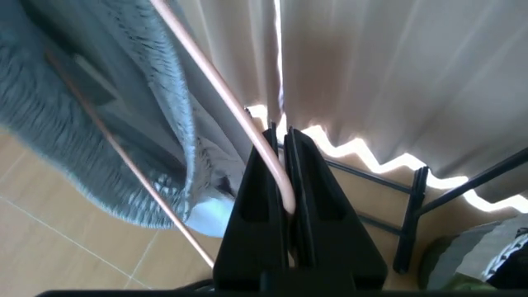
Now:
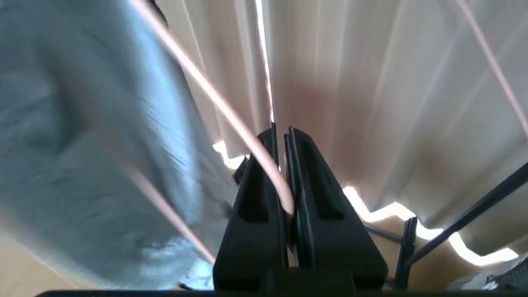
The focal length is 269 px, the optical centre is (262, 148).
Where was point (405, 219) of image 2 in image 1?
[415, 168]
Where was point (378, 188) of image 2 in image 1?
[390, 141]
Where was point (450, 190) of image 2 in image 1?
[469, 140]
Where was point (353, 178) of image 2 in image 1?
[363, 130]
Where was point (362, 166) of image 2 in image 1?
[375, 117]
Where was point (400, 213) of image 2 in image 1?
[410, 163]
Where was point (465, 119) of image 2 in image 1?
[506, 58]
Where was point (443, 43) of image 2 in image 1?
out of view
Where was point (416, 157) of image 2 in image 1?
[436, 105]
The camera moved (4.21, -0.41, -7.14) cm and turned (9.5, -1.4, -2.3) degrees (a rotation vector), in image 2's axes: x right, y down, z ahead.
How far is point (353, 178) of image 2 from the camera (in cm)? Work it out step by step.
Match in image 1: (363, 130)
Lens distortion: small
Corrected for the turn = (363, 130) rotated by (-9.5, 1.4, 2.3) degrees = (371, 179)
Parallax in x = 371 - 353 = 18 px
Pixels from centre = 371 - 262 = 109 px
Depth = (focal length × move right - pixels from centre × move ahead) / parallax = (269 × 4.21 - 109 × (-7.14)) / 18 = (1132.49 - (-778.26)) / 18 = 1910.75 / 18 = 106.2 cm
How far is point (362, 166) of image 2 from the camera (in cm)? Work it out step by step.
Match in image 1: (375, 117)
Lens distortion: small
Corrected for the turn = (375, 117) rotated by (-9.5, 1.4, 2.3) degrees = (383, 166)
Parallax in x = 383 - 362 = 21 px
Pixels from centre = 383 - 262 = 121 px
Depth = (focal length × move right - pixels from centre × move ahead) / parallax = (269 × 4.21 - 121 × (-7.14)) / 21 = (1132.49 - (-863.94)) / 21 = 1996.43 / 21 = 95.1 cm
